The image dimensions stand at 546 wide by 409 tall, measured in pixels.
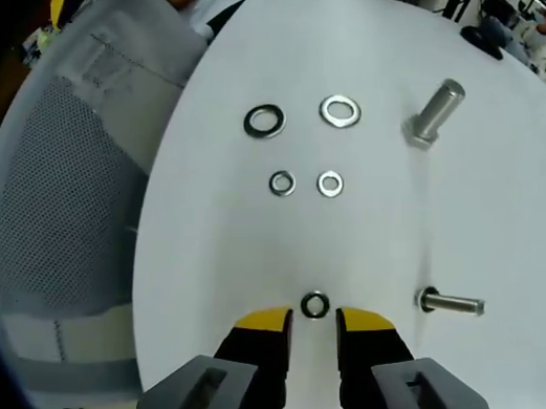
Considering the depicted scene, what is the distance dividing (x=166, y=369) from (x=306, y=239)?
0.524ft

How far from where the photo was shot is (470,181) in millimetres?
138

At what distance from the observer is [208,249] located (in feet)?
0.496

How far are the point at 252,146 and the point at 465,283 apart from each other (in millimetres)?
206

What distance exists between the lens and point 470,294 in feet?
0.371

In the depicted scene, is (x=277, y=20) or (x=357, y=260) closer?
(x=357, y=260)

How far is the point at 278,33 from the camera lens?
217 millimetres

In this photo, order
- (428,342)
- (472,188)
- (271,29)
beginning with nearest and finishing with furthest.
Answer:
(428,342) < (472,188) < (271,29)

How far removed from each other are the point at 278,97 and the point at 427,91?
0.518ft

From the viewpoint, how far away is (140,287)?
149 millimetres

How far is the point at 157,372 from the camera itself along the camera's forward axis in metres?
0.127

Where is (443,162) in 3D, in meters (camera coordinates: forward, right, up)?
(0.147, 0.145, 0.038)

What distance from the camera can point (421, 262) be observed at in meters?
0.128

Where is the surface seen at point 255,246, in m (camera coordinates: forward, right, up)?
(0.147, -0.012, -0.028)

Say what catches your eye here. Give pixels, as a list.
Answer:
- mesh chair [74, 166]

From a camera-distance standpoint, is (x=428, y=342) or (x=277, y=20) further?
(x=277, y=20)

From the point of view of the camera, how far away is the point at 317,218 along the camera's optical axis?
0.148 m

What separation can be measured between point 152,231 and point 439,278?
226 millimetres
